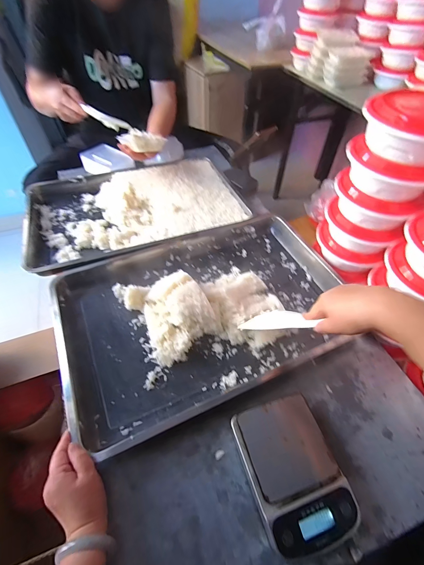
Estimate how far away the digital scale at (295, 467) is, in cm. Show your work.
Edges: (272, 400), (323, 552)
Actual size ~ 24.0 cm
Size in pixels = sqrt((323 - 272)**2 + (552 - 400)**2) = 160 px
Focal length ~ 280 px
Distance = focal length * actual size / size in pixels = 280 * 24.0 / 160 = 42.0 cm
